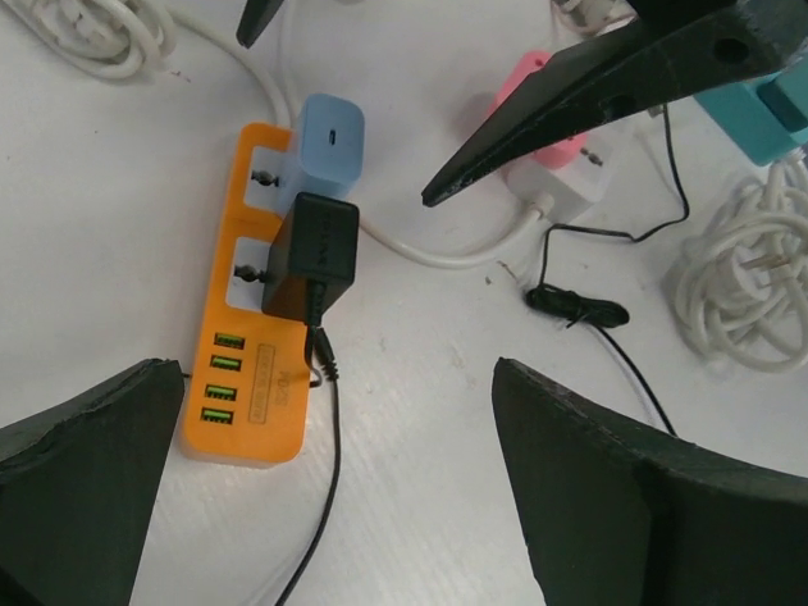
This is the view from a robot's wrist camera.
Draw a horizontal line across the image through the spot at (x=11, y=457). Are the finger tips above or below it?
Above

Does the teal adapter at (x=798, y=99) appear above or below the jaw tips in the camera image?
Above

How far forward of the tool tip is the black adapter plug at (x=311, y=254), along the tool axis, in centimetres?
6.4 centimetres

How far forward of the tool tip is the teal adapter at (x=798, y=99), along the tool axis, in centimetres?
27.4 centimetres

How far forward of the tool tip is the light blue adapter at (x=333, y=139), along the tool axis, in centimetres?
12.1 centimetres

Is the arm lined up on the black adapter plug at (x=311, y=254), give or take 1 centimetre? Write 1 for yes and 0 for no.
0

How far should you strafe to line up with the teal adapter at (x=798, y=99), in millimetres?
Right 319 millimetres

